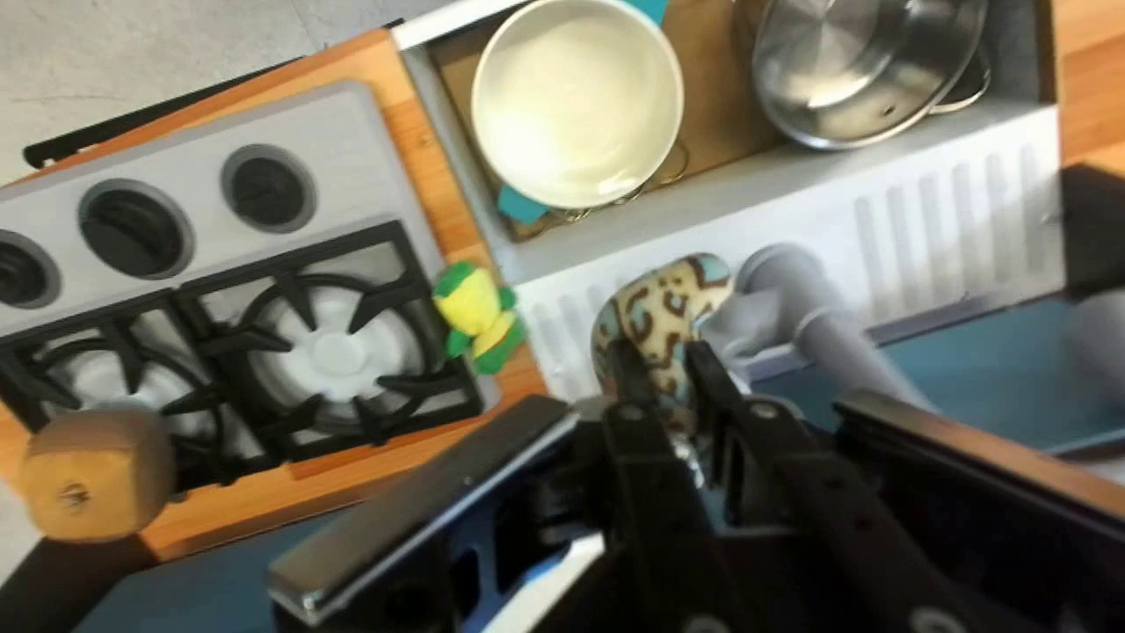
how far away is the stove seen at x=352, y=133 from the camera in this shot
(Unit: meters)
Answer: 0.329 meters from the camera.
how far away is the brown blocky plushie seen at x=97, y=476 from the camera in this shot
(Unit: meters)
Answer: 0.349 meters from the camera.
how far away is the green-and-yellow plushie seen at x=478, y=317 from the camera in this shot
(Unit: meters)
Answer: 0.372 meters from the camera.
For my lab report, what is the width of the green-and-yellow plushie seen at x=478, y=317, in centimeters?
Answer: That'd be about 4.4 centimeters.
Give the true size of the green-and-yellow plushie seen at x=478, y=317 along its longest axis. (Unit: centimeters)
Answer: Looks like 6.9 centimeters.
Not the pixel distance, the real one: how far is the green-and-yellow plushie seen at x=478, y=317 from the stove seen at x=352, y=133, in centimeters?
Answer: Looks like 11.9 centimeters.
